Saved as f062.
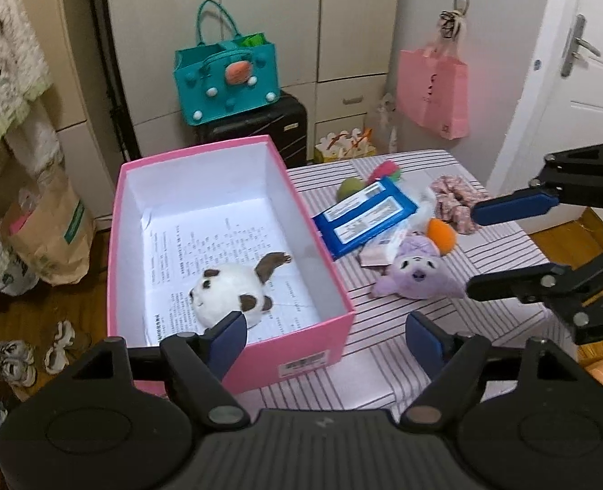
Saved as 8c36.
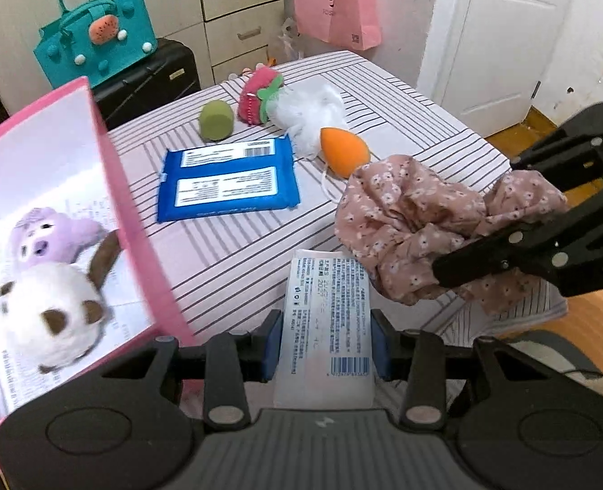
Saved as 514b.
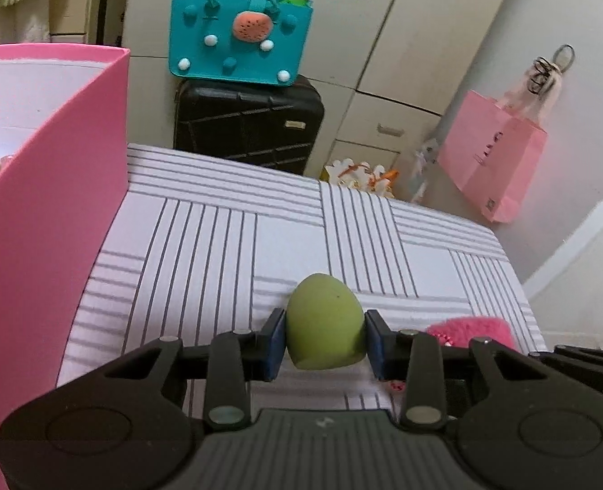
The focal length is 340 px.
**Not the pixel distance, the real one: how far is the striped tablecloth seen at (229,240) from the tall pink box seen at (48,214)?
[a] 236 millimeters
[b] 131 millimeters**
[b]

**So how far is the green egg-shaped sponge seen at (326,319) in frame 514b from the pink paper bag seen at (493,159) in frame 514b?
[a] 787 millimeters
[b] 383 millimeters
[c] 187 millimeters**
[a]

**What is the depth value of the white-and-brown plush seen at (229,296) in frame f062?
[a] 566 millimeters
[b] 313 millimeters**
[b]

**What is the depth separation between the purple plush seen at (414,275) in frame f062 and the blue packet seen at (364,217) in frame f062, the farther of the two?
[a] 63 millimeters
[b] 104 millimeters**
[a]

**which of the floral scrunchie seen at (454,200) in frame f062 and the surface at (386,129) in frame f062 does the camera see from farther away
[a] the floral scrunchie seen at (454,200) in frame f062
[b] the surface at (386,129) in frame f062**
[b]

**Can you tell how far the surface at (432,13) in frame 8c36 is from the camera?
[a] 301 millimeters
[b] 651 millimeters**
[b]

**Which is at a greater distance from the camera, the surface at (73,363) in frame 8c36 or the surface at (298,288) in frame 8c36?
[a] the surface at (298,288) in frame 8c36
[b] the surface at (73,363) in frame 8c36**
[b]

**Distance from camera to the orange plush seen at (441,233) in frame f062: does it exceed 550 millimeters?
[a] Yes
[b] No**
[b]

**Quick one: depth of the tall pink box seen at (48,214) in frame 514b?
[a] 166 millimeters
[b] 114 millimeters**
[b]

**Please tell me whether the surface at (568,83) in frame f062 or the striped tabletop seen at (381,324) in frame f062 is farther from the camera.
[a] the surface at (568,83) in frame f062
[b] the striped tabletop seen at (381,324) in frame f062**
[a]

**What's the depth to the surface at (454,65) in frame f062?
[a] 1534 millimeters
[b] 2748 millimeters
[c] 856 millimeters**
[c]

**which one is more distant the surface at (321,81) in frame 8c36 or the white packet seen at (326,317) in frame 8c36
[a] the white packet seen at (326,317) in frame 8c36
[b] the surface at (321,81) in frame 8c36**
[b]

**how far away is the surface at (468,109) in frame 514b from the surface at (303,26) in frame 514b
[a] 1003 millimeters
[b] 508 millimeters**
[b]

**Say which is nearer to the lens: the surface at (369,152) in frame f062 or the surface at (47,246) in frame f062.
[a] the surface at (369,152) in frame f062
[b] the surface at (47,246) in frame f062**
[b]

